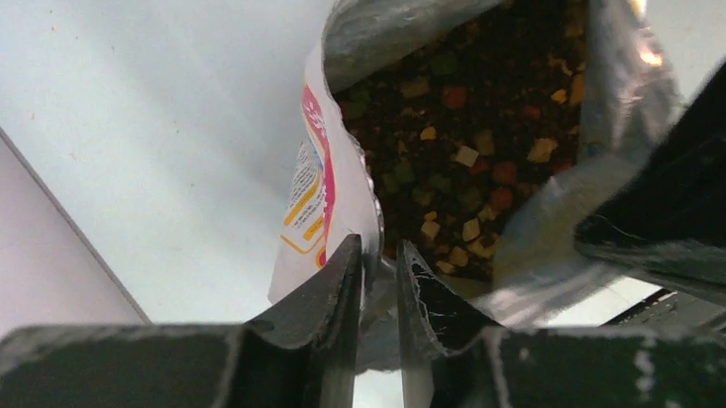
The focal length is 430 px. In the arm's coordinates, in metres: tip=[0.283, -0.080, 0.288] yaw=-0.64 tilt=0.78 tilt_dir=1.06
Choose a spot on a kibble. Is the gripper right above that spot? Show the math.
Kibble: at (466, 147)
Going straight down, the gripper lands at: (407, 201)
Gap right in the picture: about 0.037 m
Gap up in the picture: about 0.035 m
Picture right, in the arm's axes = (cos(yaw), sin(yaw)) = (cos(-0.64), sin(-0.64)) = (0.802, -0.597)
Picture up, in the arm's axes = (-sin(yaw), cos(yaw)) = (0.597, 0.802)
Move = gap right * picture right + gap up * picture up = 0.037 * (0.802, -0.597) + 0.035 * (0.597, 0.802) = (0.051, 0.006) m
Target = tip + move = (0.283, -0.080) + (0.051, 0.006) = (0.334, -0.074) m
Distance to move = sqrt(0.051^2 + 0.006^2) = 0.051 m
Lined up (within 0.02 m)? 0.051 >= 0.02, so no
